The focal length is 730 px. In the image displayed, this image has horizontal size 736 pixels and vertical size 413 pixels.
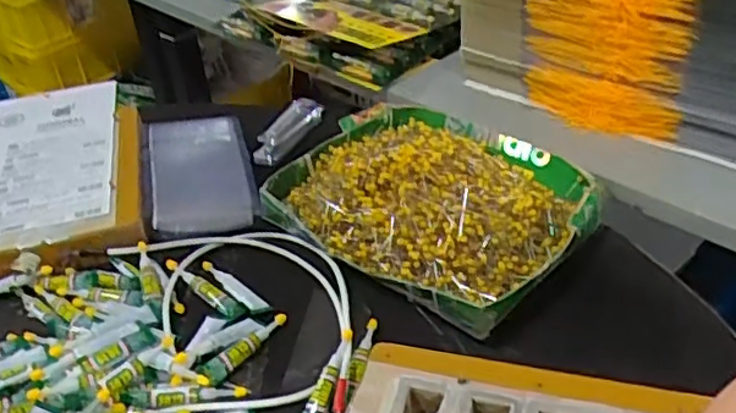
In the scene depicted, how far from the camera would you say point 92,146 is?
0.77m

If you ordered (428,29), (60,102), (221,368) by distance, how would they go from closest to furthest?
(221,368)
(60,102)
(428,29)

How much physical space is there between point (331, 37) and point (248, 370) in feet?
1.71

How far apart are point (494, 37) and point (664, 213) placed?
0.28 m

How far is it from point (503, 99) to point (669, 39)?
0.675 ft

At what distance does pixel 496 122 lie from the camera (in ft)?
2.96

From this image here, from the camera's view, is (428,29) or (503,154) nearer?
(503,154)

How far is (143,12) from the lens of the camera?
1.38 meters

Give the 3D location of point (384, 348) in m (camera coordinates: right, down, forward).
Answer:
(0.012, 0.100, 0.512)

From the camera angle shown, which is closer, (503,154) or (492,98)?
(503,154)

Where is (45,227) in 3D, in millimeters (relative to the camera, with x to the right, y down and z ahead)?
(-291, 19, 660)

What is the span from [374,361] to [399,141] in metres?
0.28

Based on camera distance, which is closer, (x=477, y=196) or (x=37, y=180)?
(x=477, y=196)

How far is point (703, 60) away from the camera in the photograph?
720 millimetres

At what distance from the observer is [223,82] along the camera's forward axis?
2.31 m

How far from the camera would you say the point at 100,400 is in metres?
0.49

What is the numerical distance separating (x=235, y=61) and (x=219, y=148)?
151.7 cm

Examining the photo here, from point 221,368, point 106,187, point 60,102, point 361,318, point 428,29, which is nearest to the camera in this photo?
point 221,368

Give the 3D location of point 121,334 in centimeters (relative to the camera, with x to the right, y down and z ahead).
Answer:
(-18.7, 9.7, 55.6)

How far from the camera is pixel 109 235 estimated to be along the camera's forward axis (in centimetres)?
65.1

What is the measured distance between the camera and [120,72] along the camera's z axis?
2302 millimetres

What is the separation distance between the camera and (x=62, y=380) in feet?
1.68

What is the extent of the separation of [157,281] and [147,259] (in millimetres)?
39
